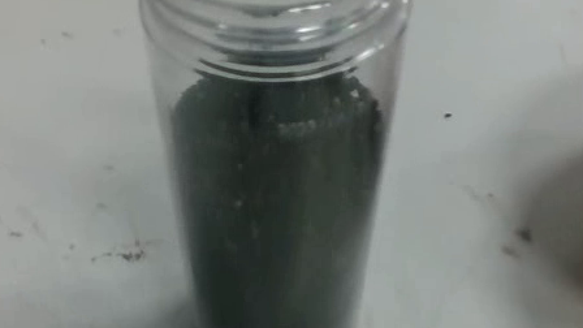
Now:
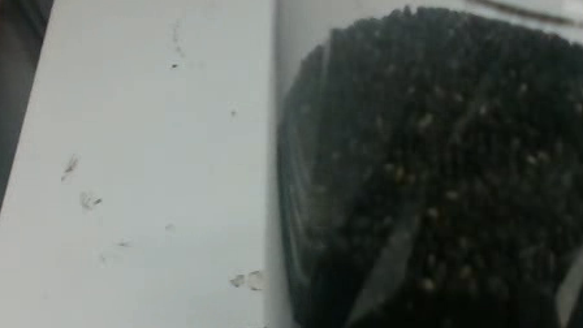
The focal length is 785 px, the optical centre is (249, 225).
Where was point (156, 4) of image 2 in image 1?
out of view
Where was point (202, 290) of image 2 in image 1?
[130, 95]
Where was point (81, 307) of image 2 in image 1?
[9, 78]
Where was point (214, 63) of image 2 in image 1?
out of view
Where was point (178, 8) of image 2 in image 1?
out of view
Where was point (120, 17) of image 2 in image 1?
out of view
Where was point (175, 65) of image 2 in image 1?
out of view
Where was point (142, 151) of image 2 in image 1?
out of view
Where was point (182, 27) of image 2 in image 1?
out of view
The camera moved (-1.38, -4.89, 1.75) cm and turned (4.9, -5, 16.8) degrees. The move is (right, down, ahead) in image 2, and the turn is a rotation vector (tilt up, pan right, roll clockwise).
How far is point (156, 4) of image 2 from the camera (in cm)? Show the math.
Same point in image 1: out of view, so can't triangulate
Depth by eye ≈ 55.2 cm
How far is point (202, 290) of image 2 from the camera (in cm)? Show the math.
Same point in image 1: (130, 95)
Lens distortion: small
With the camera's turn undone = (130, 95) rotated by (-4.9, 5, -16.8) degrees = (177, 192)
Parallax in y = 192 − 290 = -98 px
Pixels from centre = 192 − 225 = -33 px
Depth = (focal length × move down − pixels from centre × move ahead) / parallax = (785 × (-4.89) − (-33) × 1.75) / (-98) = (-3838.65 − (-57.75)) / (-98) = -3780.9 / (-98) = 38.6 cm
